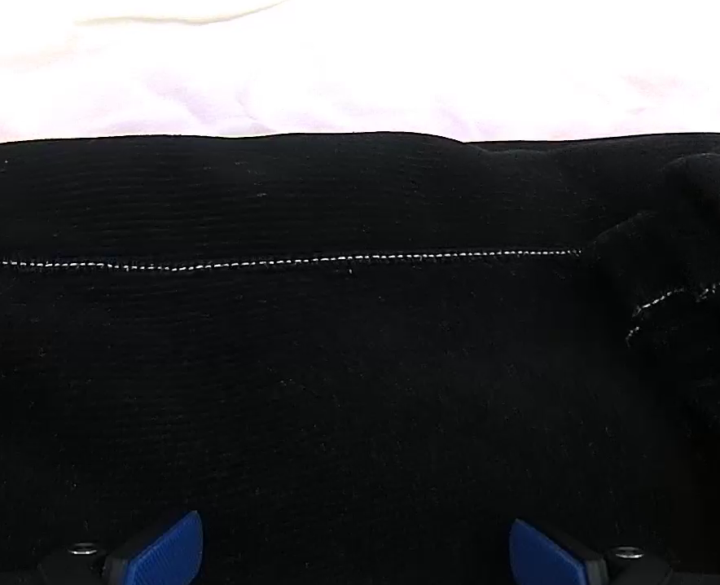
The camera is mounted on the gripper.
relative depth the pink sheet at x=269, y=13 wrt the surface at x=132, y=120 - 6.7 cm.
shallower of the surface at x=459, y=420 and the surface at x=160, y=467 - The surface at x=160, y=467.
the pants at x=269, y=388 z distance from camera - 16.0 cm.
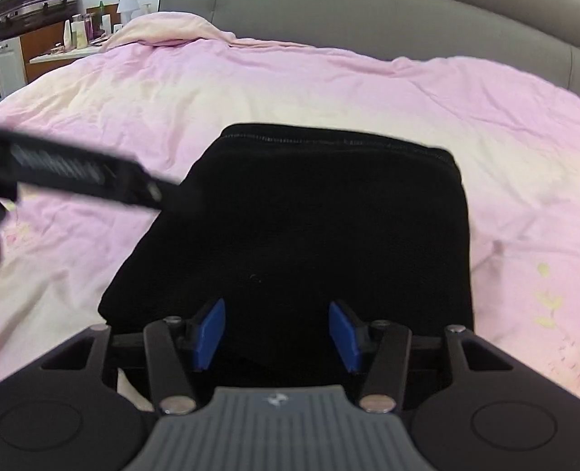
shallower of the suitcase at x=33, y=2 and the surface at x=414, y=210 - The surface at x=414, y=210.
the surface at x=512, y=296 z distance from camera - 23.0 cm.
